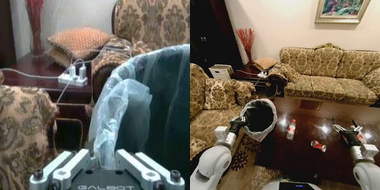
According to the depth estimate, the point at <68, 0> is 2.12 metres from the camera.
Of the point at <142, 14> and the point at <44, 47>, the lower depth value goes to the point at <142, 14>.
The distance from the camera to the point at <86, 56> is 1.65 metres.
